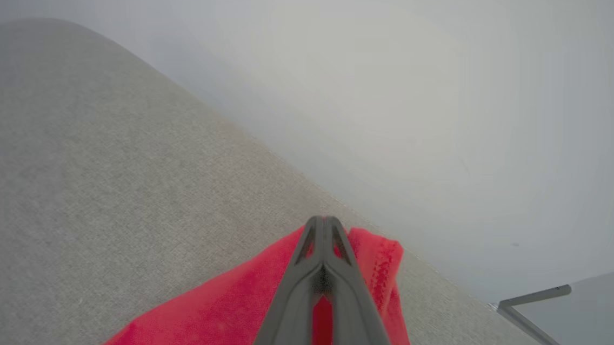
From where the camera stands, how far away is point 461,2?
0.232 metres

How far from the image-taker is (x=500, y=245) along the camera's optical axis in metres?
0.385

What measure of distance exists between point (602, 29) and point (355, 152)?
0.968 ft

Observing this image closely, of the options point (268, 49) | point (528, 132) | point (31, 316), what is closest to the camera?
point (31, 316)

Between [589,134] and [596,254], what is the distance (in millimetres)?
185

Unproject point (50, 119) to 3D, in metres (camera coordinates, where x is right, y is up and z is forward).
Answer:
(-0.278, 0.058, 0.290)

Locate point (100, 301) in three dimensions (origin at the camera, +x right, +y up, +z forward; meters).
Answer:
(-0.156, -0.097, 0.200)

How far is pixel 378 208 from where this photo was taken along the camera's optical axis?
0.481 meters

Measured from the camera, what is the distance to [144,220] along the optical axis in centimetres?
24.7

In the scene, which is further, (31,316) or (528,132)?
(528,132)

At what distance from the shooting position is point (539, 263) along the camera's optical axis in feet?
1.201

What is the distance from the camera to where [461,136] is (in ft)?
1.029

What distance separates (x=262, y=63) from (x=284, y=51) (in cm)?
5.1

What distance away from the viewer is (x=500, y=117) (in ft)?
0.905

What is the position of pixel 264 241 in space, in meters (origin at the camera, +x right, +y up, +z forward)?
(-0.042, -0.068, 0.263)

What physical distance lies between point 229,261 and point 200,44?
1.248ft

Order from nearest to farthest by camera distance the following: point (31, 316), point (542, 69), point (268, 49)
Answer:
point (31, 316)
point (542, 69)
point (268, 49)

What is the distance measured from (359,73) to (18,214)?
36.6 centimetres

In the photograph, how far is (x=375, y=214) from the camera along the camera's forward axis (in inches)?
19.60

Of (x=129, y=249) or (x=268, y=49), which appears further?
(x=268, y=49)

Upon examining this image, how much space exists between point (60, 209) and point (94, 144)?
0.258ft

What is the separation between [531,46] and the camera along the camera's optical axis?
0.223 m

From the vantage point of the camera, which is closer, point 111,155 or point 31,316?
point 31,316
